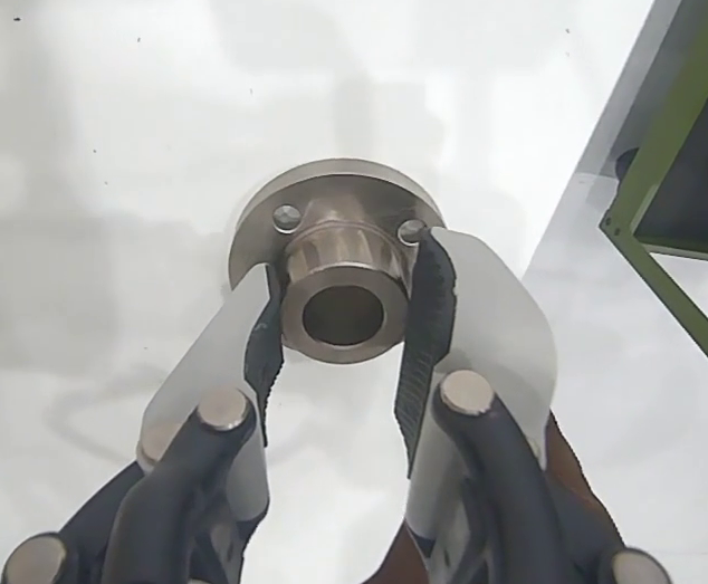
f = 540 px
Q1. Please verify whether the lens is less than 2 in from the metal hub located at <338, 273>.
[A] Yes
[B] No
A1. B

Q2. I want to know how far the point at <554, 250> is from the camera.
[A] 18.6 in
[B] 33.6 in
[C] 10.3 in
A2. B

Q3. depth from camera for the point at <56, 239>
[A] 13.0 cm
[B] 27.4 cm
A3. A

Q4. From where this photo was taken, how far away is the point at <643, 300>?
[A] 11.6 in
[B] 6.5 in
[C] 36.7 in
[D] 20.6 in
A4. C

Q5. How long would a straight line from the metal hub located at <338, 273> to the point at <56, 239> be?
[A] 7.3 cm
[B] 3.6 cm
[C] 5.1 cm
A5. A

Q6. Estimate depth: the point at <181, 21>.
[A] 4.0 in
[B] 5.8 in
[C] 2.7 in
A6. A

